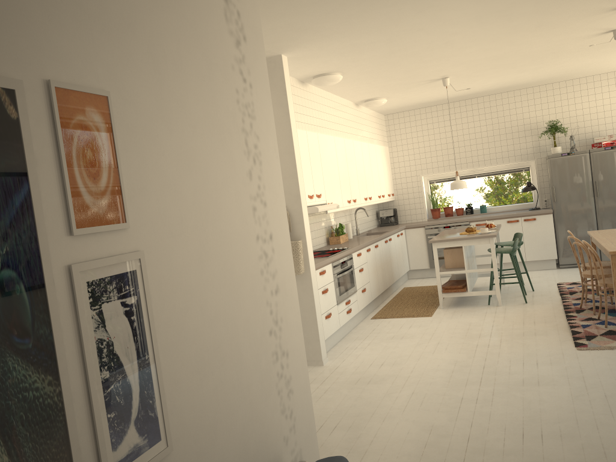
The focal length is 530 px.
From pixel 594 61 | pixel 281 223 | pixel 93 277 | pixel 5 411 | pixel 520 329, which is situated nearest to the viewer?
pixel 5 411

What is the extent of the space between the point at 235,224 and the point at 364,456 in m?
2.18

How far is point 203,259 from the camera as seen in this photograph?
54.0 inches

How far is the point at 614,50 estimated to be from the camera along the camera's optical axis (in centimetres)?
665

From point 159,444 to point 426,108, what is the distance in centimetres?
883

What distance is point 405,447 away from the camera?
3.19m

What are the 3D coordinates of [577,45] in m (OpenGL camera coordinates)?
(3.07, 2.07, -6.08)

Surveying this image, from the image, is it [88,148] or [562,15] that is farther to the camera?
[562,15]

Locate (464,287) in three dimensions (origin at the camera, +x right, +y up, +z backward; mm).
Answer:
(1938, -747, -6623)

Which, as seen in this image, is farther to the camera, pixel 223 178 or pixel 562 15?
pixel 562 15

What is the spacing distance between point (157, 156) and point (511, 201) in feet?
28.5

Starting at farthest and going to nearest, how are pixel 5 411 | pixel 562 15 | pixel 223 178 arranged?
pixel 562 15 → pixel 223 178 → pixel 5 411

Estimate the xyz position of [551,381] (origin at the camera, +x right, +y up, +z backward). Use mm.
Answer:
(1776, -1129, -3894)

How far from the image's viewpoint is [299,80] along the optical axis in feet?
19.5

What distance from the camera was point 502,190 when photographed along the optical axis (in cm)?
909

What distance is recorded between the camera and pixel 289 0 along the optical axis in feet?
11.8

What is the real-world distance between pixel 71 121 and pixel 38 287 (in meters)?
0.32

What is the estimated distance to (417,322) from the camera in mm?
6116

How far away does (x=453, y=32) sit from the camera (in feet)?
16.1

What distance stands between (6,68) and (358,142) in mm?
7101

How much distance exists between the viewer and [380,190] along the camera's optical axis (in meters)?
8.71

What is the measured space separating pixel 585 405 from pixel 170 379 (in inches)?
125
